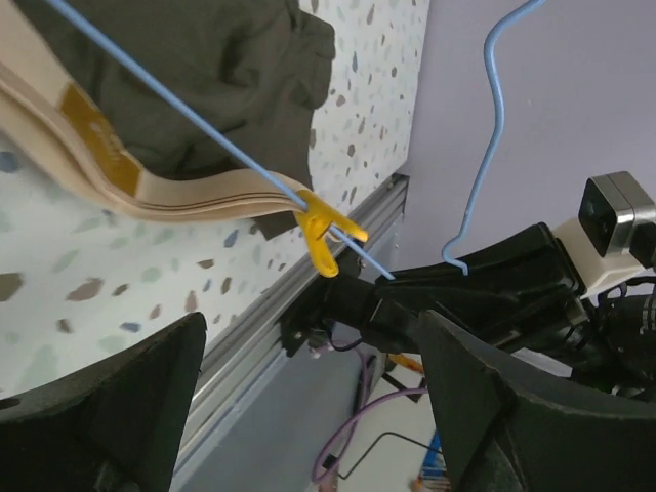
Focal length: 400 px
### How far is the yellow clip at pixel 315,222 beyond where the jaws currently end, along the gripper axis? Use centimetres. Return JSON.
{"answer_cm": 7.9}

